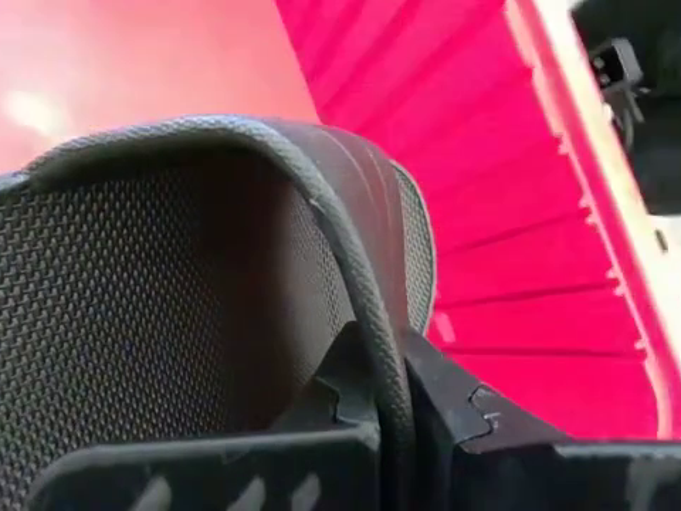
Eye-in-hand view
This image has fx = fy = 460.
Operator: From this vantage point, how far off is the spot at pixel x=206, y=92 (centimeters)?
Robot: 32.0 cm.
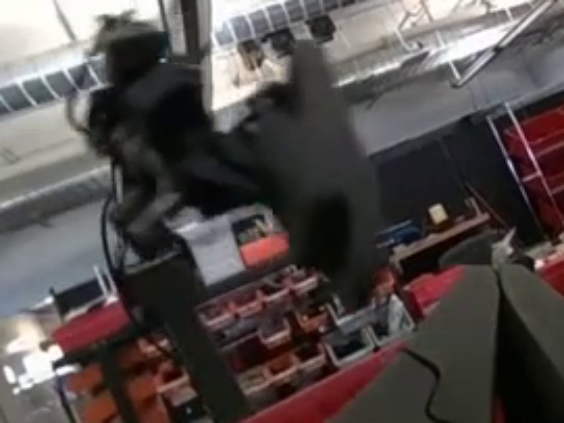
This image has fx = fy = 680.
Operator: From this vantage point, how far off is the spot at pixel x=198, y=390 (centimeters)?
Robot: 81.3 cm.
